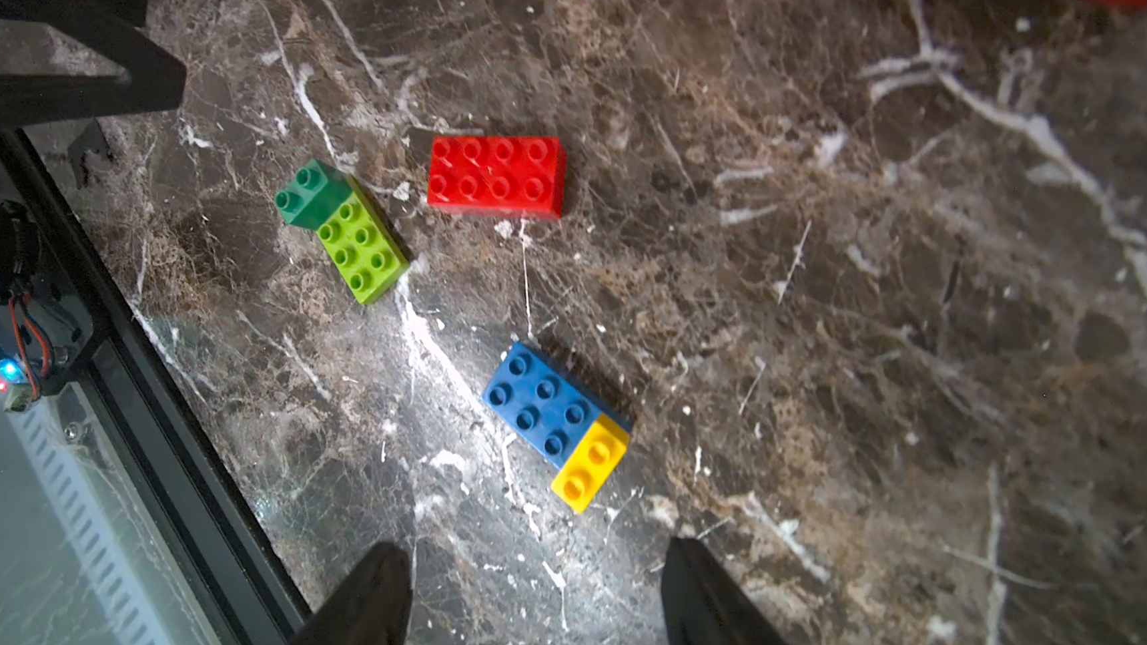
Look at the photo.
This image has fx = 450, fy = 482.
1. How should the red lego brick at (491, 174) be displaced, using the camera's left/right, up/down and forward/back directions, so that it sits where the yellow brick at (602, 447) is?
right: 4.7 cm, down: 10.9 cm and back: 3.9 cm
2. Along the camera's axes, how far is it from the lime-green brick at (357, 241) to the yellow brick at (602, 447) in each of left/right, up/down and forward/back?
right: 12.0 cm, down: 8.3 cm and back: 6.4 cm
